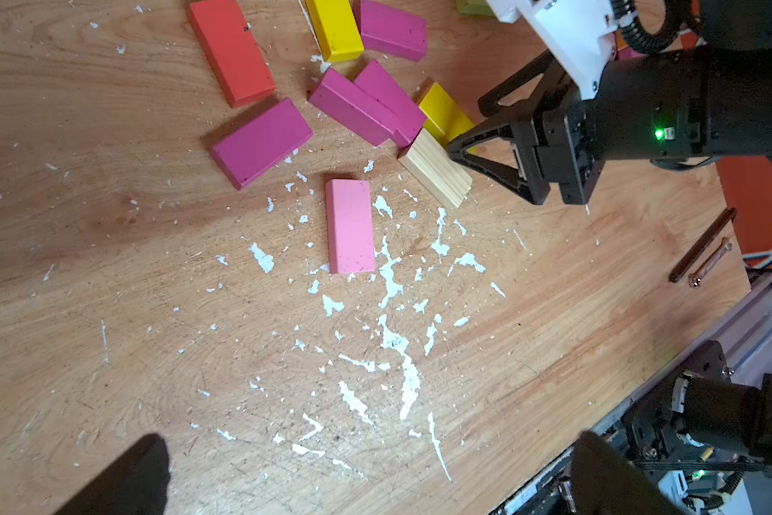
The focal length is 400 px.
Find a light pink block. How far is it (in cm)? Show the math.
Location: (348, 193)
Edge pixels: (328, 227), (372, 224)
Apparent size = √((372 - 328)² + (227 - 224)²) = 44 px
Real size ≈ 3.1 cm
Depth = focal length × real size / apparent size = 400 × 3.1 / 44 = 28.2 cm
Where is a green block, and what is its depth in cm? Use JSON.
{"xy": [465, 1], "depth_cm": 35.7}
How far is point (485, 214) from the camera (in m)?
0.35
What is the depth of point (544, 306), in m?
0.36
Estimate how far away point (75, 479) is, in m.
0.20
